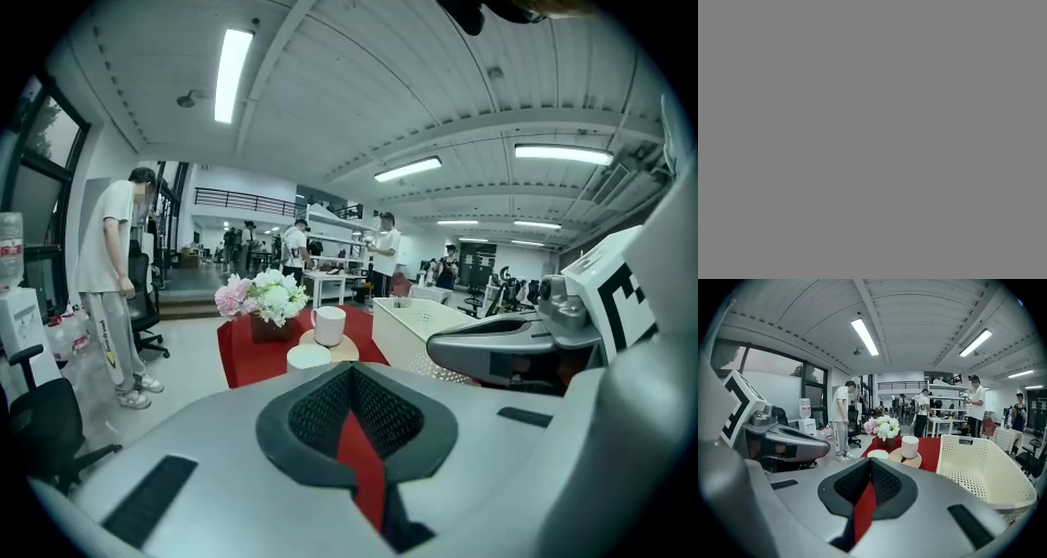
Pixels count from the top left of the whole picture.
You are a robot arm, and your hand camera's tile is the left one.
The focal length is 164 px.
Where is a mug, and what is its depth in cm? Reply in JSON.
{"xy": [328, 324], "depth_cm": 42.9}
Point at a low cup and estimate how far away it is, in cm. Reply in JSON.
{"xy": [307, 356], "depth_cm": 27.4}
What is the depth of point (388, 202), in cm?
423.4
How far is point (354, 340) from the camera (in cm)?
53.9
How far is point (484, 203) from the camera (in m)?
3.17
